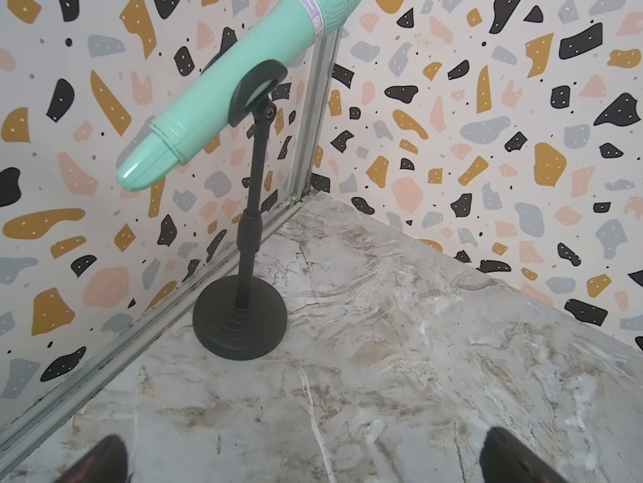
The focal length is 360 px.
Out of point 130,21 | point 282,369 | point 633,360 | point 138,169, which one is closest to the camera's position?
point 138,169

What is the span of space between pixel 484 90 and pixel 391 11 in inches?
6.57

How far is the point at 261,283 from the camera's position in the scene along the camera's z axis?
1.524 feet

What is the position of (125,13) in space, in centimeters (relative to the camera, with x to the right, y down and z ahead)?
(-16.4, -17.6, 29.1)

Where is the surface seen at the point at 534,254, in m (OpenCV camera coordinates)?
(0.337, 0.020, 0.590)

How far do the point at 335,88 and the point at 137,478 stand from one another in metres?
0.557

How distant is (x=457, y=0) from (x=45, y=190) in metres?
0.515

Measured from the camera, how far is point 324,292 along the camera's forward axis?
49.9 centimetres

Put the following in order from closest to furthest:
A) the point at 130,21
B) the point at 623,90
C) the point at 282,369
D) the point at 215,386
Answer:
1. the point at 130,21
2. the point at 215,386
3. the point at 282,369
4. the point at 623,90

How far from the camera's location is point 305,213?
62.2 centimetres

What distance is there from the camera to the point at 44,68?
0.834 feet

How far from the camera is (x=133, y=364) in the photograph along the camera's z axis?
14.58 inches

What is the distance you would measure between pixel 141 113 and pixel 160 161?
0.158 m

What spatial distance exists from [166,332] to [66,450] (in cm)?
13.4

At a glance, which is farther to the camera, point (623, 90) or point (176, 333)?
point (623, 90)

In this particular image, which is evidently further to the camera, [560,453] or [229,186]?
[229,186]

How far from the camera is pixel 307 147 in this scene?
0.654 m

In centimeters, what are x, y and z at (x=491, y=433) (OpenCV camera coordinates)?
(4.3, 4.6, 9.2)

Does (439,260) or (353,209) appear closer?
(439,260)

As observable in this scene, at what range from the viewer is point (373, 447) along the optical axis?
1.193 feet

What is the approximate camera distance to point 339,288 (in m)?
0.510

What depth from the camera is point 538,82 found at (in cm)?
48.4

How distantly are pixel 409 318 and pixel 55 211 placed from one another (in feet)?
1.384
